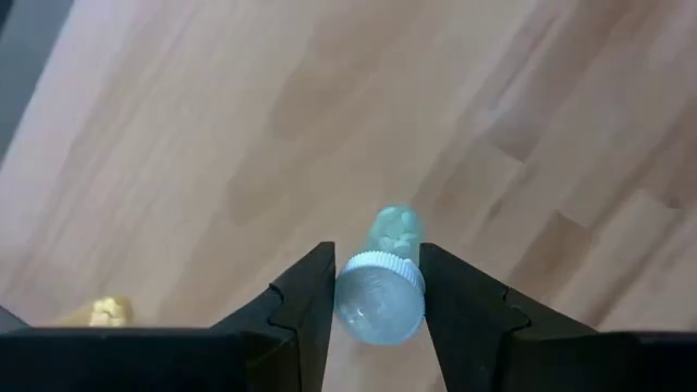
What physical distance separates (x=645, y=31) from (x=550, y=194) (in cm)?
14.1

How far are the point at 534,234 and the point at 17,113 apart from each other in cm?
35.7

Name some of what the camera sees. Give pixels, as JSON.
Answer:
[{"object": "pale teal medicine bottle", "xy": [394, 228]}]

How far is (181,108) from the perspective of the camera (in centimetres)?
17.0

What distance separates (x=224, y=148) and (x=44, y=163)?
103mm

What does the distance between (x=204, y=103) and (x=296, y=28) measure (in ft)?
0.185

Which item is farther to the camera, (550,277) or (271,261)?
(550,277)

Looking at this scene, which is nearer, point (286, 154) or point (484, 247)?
point (286, 154)

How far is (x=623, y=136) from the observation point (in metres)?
0.278

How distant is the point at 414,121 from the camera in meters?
0.155

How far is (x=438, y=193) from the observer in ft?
0.994

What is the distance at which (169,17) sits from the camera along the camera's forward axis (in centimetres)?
16.6

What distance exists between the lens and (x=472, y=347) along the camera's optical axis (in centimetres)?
7.0

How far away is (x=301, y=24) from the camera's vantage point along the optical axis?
15.8 cm

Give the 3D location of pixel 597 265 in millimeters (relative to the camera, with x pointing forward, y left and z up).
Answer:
(291, -206, -55)

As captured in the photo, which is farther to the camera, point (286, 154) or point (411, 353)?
point (411, 353)

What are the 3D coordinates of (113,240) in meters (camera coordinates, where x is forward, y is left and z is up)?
(0.183, 0.124, -0.022)

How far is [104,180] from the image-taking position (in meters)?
0.180
